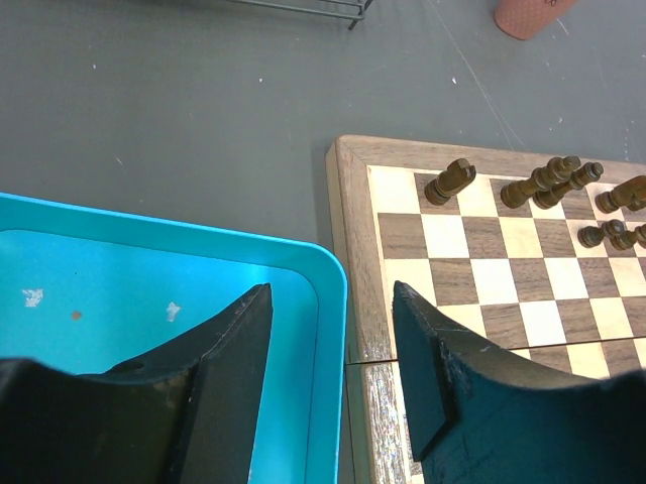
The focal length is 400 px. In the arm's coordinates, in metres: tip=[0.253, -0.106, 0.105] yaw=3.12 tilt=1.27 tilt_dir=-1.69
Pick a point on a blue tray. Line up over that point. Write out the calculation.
Blue tray: pixel (99, 284)
Where the gripper would land: (285, 329)
Offset right in the picture ≈ -0.101 m
Offset up in the picture ≈ 0.018 m
Picture right, in the arm's axes = (cos(yaw), sin(yaw)) = (cos(3.12), sin(3.12)) = (-1.000, 0.022)
Picture up, in the arm's axes = (-sin(yaw), cos(yaw)) = (-0.022, -1.000)
Move = offset right · picture right + offset up · picture up = -0.101 · (-1.000, 0.022) + 0.018 · (-0.022, -1.000) = (0.101, -0.020) m
New position = tip + move = (0.253, -0.106) + (0.101, -0.020) = (0.354, -0.126) m
Length of the move = √(0.101² + (-0.020)²) = 0.103 m
Lined up to begin with (within 0.02 m)? 0.103 ≥ 0.02, so no
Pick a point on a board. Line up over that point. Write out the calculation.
Board: pixel (510, 272)
Where the gripper would land: (285, 329)
Offset right in the picture ≈ 0.143 m
Offset up in the picture ≈ 0.041 m
Picture right, in the arm's axes = (cos(yaw), sin(yaw)) = (cos(3.12), sin(3.12)) = (-1.000, 0.022)
Picture up, in the arm's axes = (-sin(yaw), cos(yaw)) = (-0.022, -1.000)
Move = offset right · picture right + offset up · picture up = 0.143 · (-1.000, 0.022) + 0.041 · (-0.022, -1.000) = (-0.144, -0.038) m
New position = tip + move = (0.253, -0.106) + (-0.144, -0.038) = (0.109, -0.144) m
Length of the move = √((-0.144)² + (-0.038)²) = 0.149 m
Lined up to begin with (within 0.02 m)? 0.149 ≥ 0.02, so no
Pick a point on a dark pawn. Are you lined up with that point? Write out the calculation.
Dark pawn: pixel (590, 236)
Where the gripper would land: (285, 329)
Offset right in the picture ≈ 0.213 m
Offset up in the picture ≈ 0.072 m
Picture right, in the arm's axes = (cos(yaw), sin(yaw)) = (cos(3.12), sin(3.12)) = (-1.000, 0.022)
Picture up, in the arm's axes = (-sin(yaw), cos(yaw)) = (-0.022, -1.000)
Move = offset right · picture right + offset up · picture up = 0.213 · (-1.000, 0.022) + 0.072 · (-0.022, -1.000) = (-0.215, -0.067) m
New position = tip + move = (0.253, -0.106) + (-0.215, -0.067) = (0.038, -0.173) m
Length of the move = √((-0.215)² + (-0.067)²) = 0.225 m
Lined up (within 0.02 m)? 0.225 ≥ 0.02, so no
